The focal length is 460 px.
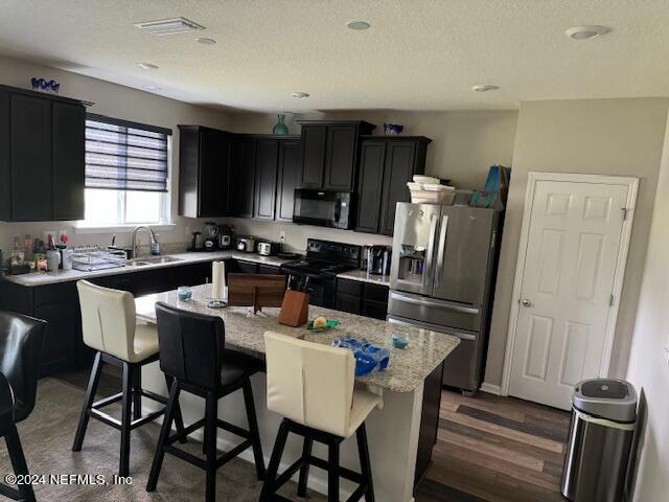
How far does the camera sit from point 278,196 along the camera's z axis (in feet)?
18.2

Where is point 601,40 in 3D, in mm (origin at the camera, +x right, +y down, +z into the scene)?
(1396, -1101, 2389)

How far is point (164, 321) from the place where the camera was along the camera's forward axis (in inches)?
90.7

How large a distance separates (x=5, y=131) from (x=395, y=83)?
3037 millimetres

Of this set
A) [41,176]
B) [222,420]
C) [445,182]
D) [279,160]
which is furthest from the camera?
[279,160]

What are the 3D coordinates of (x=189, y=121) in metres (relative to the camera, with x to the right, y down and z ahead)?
(-1.73, -1.54, 5.46)

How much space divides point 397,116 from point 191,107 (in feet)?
8.05

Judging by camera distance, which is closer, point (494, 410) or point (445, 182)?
point (494, 410)

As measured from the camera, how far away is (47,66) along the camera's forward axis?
3.98m

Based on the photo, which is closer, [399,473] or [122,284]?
[399,473]

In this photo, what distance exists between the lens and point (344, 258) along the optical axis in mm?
5391

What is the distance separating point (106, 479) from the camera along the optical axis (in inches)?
101

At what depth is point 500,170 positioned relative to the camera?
420 cm

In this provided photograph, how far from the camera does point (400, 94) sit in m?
4.04

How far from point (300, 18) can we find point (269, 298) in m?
1.62

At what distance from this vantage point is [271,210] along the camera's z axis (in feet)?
18.5

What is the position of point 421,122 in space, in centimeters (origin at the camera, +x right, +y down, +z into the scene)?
(94, -137, 490)

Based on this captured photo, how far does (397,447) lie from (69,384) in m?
2.83

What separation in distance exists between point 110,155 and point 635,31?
4.46 m

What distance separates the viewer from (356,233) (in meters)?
5.35

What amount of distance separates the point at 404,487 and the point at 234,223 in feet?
14.8

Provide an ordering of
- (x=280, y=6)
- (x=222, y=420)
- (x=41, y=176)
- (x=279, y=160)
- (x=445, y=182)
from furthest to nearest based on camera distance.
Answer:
1. (x=279, y=160)
2. (x=445, y=182)
3. (x=41, y=176)
4. (x=222, y=420)
5. (x=280, y=6)

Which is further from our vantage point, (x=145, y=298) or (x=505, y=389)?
(x=505, y=389)
